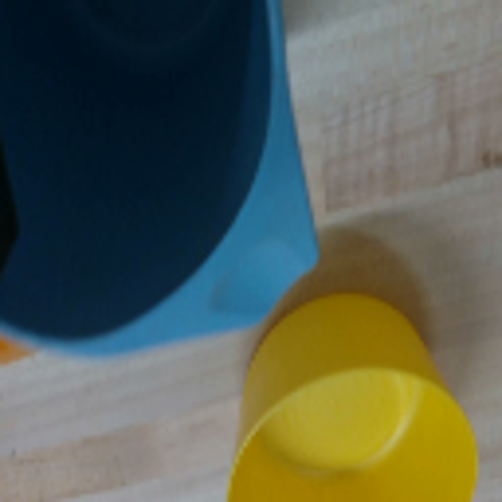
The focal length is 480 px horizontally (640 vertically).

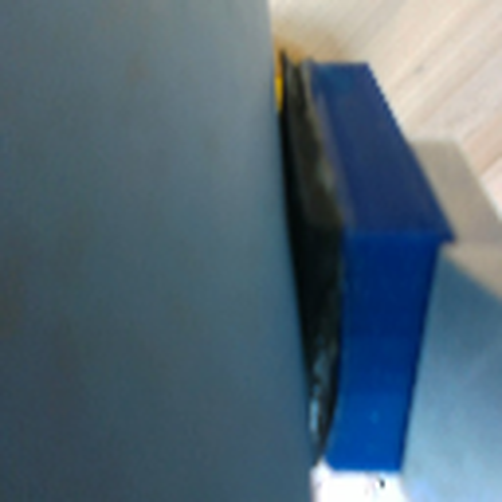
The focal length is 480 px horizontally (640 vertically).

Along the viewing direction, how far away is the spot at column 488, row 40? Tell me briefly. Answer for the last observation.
Close to 318 millimetres.
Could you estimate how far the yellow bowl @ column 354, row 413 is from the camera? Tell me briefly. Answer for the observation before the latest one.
243 millimetres from the camera.
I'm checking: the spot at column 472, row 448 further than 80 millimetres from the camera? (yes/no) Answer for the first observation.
Yes.
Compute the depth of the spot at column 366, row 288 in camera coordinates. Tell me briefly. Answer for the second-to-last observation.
The spot at column 366, row 288 sits about 210 millimetres away.
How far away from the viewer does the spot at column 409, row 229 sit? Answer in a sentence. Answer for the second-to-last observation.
The camera is 197 millimetres from the spot at column 409, row 229.
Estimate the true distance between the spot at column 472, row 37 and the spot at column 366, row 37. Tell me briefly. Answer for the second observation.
Somewhere around 72 millimetres.
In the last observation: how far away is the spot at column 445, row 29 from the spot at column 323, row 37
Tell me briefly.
It comes to 80 millimetres.
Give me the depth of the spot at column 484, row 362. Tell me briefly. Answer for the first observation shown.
I'd estimate 232 millimetres.
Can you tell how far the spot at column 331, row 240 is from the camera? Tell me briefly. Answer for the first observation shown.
That's 198 millimetres.
